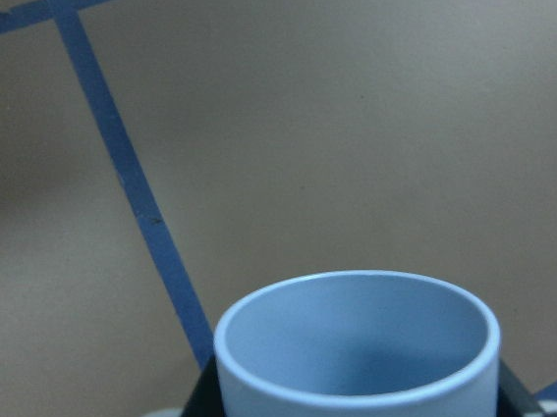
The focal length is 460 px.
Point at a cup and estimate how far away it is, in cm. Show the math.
Pixel: (348, 354)
Endpoints: (216, 354), (498, 354)
Apparent span = 498 - 216 = 282 px
Physical span ≈ 9.1 cm
Distance from the camera = focal length * physical span / apparent span = 460 * 9.1 / 282 = 14.8 cm
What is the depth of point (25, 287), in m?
0.178
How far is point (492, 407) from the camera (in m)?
0.110
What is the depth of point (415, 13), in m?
0.219
